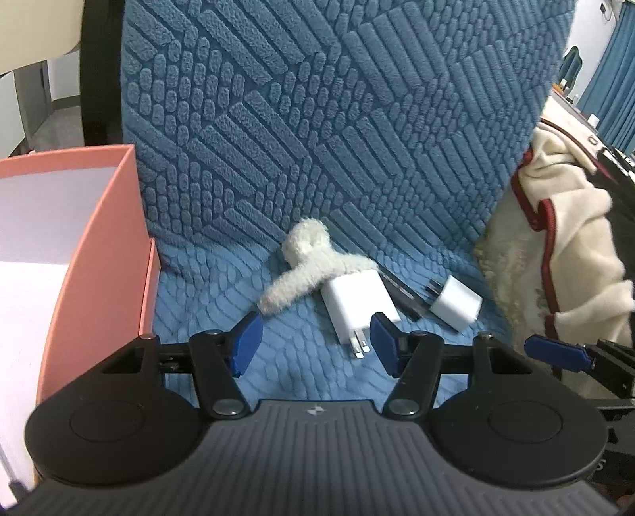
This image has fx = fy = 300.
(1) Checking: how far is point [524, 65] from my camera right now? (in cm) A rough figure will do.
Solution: Point [524, 65] sits about 18 cm away.
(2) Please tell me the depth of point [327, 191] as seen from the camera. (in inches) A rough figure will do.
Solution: The depth is 10 in.
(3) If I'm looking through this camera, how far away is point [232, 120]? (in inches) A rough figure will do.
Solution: The depth is 7 in.
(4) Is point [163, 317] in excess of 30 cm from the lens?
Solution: no
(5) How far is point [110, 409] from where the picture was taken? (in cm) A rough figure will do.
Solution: About 5 cm from the camera.
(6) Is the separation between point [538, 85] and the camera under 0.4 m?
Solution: yes
